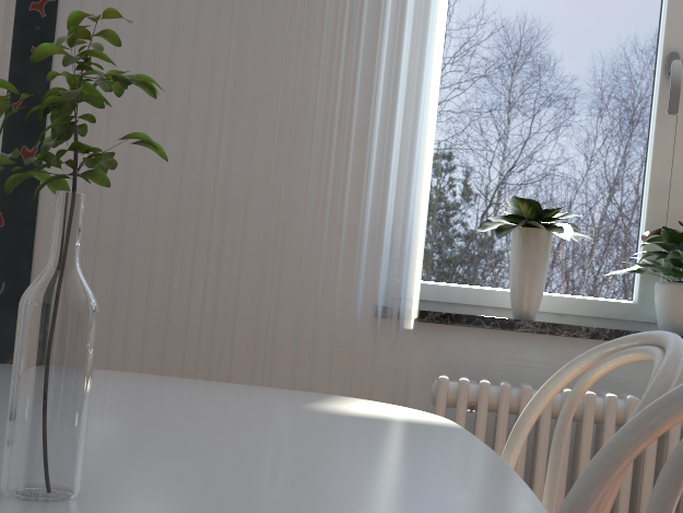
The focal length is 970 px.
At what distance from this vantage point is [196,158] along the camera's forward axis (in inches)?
101

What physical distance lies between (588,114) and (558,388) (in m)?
1.61

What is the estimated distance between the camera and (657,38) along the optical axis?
274cm

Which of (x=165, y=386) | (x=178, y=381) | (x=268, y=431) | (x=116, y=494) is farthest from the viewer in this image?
(x=178, y=381)

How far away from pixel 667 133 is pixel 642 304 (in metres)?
0.48

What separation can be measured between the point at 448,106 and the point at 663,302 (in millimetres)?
822

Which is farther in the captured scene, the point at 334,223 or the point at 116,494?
the point at 334,223

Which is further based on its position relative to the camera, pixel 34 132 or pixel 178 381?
pixel 34 132

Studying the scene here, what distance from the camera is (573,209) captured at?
2.74m

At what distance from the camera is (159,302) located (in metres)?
2.53

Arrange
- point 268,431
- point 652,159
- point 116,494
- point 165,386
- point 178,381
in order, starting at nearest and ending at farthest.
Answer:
1. point 116,494
2. point 268,431
3. point 165,386
4. point 178,381
5. point 652,159

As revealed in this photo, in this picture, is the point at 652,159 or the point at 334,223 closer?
the point at 334,223

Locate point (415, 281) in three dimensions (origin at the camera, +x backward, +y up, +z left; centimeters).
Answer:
(-244, -6, -19)

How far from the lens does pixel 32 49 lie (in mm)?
2702

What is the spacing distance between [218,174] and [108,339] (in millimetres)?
517

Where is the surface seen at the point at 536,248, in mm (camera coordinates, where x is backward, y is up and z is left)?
(-2481, 19, -499)

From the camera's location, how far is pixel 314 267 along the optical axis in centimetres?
248

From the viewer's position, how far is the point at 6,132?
271cm

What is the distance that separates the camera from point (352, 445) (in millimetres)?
953

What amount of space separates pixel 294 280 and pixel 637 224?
3.24 ft

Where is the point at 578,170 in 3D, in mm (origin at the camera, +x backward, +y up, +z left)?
(-2743, 243, -670)

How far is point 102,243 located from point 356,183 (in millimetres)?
685

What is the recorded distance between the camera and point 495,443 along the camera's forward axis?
7.39ft
